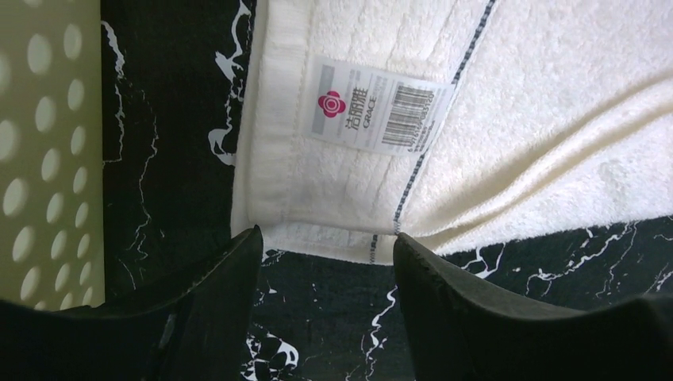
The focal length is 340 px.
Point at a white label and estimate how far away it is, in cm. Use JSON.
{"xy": [374, 110], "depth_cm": 12.6}
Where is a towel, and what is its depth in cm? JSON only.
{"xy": [540, 160], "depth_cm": 14.1}
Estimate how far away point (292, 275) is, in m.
0.18
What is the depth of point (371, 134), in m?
0.13
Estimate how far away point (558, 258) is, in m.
0.19
